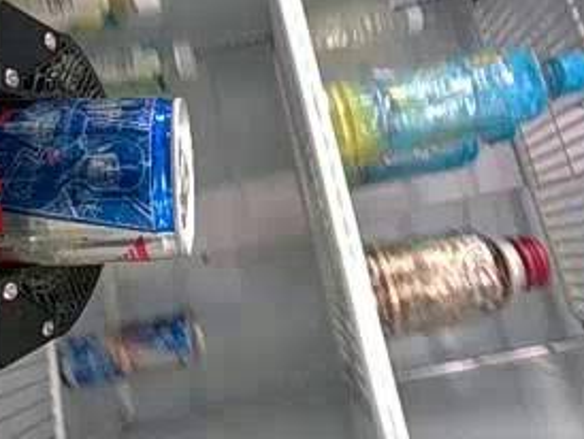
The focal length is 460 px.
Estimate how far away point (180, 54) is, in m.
0.501
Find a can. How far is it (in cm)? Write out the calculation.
Position in the image: (47, 182)
Edges: (30, 103), (32, 263)
Apparent span = √((32 − 30)² + (263 − 103)²) = 160 px
Physical span ≈ 4.9 cm
Depth = focal length × physical span ÷ apparent span = 460 × 4.9 ÷ 160 = 14.1 cm
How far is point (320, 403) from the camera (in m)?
0.495
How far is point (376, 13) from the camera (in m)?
0.486
